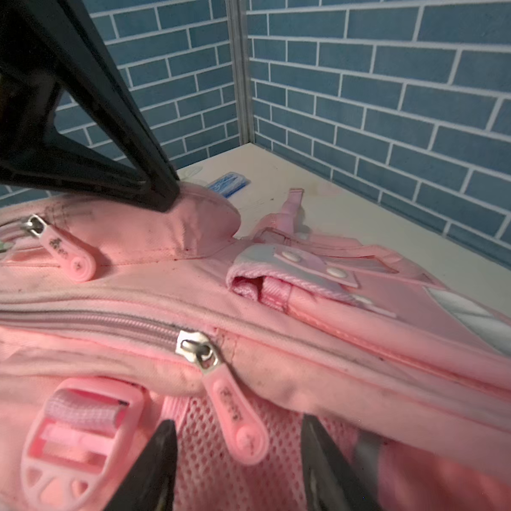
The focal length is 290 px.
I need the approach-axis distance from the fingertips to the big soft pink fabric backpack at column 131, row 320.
0.037 metres.
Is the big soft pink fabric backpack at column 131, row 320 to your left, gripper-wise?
Yes.
